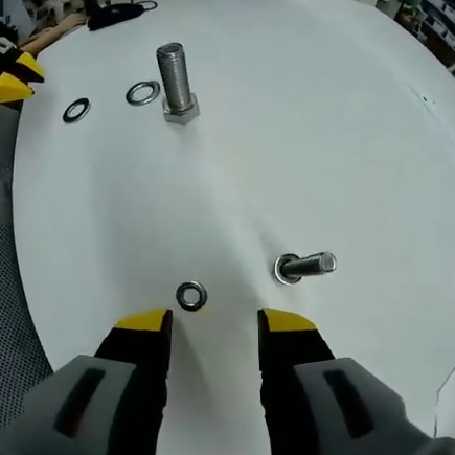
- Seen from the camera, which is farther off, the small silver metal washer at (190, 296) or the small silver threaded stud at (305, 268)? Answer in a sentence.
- For the small silver metal washer at (190, 296) versus the small silver threaded stud at (305, 268), the deeper object is the small silver metal washer.
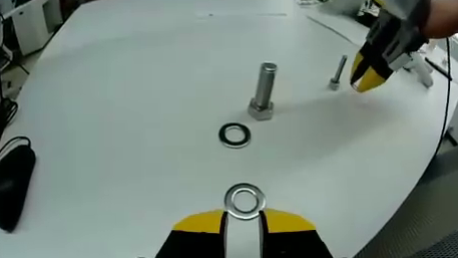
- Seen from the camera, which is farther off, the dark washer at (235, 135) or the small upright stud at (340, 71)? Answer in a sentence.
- For the dark washer at (235, 135) versus the small upright stud at (340, 71), the deeper object is the small upright stud.
